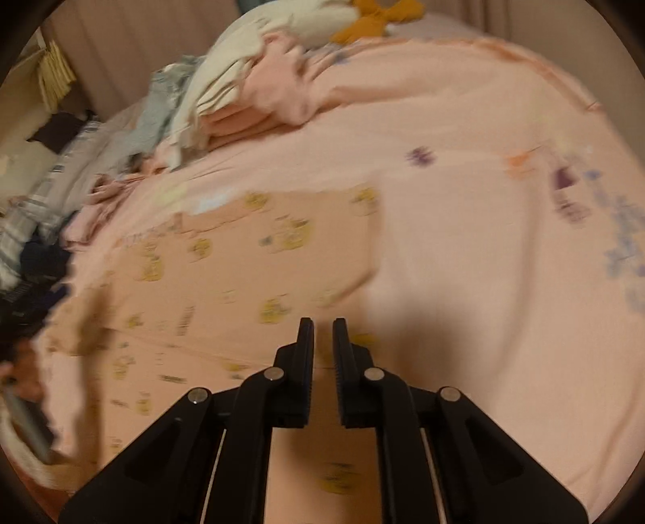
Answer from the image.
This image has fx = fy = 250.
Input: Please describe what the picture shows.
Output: A black two-fingered gripper is held over pale peach fabric items, some with small printed patterns, with more crumpled fabrics piled behind them.
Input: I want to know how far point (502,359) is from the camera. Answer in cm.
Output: 12.1 centimeters.
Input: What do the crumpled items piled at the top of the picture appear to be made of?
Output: Fabric
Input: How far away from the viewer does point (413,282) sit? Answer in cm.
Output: Point (413,282) sits about 16.9 centimeters away.
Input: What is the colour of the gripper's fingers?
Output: Black
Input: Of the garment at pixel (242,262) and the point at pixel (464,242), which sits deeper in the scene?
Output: The garment, I'd say.
